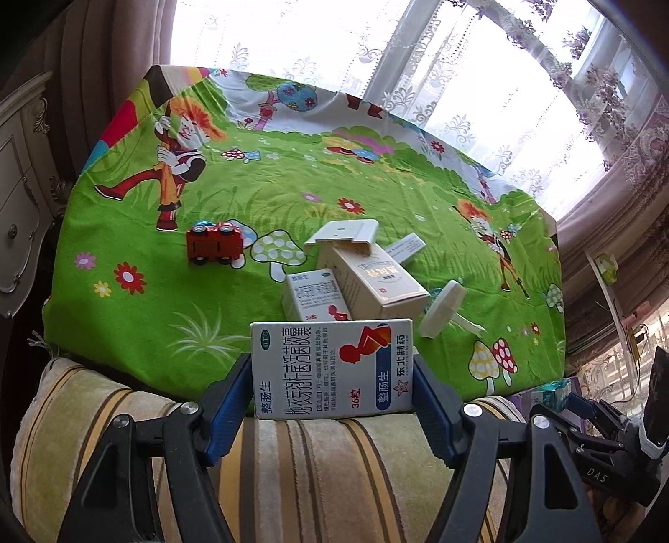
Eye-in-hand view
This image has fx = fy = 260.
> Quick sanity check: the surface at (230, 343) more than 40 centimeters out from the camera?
Nope
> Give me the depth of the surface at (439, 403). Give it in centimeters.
7.6 centimeters
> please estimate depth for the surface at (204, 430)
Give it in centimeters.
6.4 centimeters
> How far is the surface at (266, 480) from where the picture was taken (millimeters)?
109 millimeters
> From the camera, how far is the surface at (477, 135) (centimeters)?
58.6 centimeters
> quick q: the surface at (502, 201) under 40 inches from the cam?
Yep
